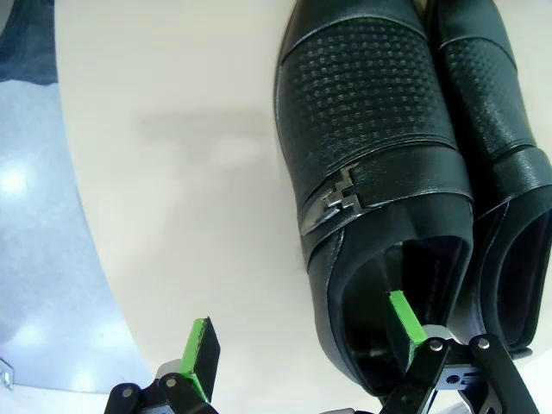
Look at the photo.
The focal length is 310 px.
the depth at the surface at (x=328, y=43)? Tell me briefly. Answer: Estimated at 5.4 inches.
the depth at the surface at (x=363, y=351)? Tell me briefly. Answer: Estimated at 6.6 inches.
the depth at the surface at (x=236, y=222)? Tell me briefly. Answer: Estimated at 8.0 inches.
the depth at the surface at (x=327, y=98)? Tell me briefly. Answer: Estimated at 5.5 inches.
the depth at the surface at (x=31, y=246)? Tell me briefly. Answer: Estimated at 40.7 inches.
